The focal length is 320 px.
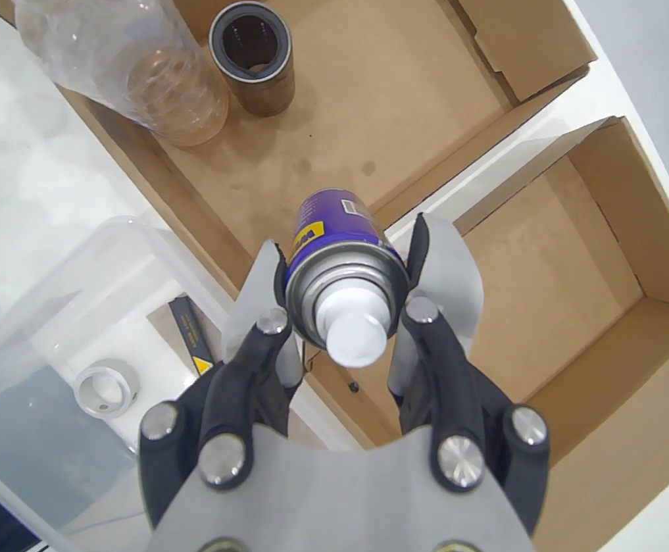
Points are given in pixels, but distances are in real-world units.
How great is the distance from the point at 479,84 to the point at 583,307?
24.8cm

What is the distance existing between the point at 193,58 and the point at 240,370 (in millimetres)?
175

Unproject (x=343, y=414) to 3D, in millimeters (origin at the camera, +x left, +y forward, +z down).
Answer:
(-7, 235, 100)

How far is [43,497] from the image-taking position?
0.212 meters

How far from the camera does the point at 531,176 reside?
0.225 meters

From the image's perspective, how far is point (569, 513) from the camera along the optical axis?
323 mm

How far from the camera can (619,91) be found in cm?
27.8

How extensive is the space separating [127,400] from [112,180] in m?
0.184

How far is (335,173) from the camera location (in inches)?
10.54

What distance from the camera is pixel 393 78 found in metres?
0.256

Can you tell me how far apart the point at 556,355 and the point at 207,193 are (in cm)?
37.5

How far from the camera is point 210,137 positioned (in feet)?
0.804

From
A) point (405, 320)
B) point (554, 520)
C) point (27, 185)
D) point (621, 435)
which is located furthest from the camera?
point (554, 520)

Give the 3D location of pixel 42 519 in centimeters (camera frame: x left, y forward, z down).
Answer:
(19.1, 20.2, 16.0)

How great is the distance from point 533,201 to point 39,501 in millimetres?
456

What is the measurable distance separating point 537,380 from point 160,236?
36.6 centimetres

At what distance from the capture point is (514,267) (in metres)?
0.299

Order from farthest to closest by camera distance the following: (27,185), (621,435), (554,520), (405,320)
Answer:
(554,520) → (621,435) → (27,185) → (405,320)

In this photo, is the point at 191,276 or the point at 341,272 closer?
the point at 341,272

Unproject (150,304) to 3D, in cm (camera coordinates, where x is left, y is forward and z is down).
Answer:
(15.7, 27.4, 2.4)

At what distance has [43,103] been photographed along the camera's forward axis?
23.8 cm

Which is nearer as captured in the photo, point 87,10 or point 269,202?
point 87,10

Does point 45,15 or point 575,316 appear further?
point 575,316
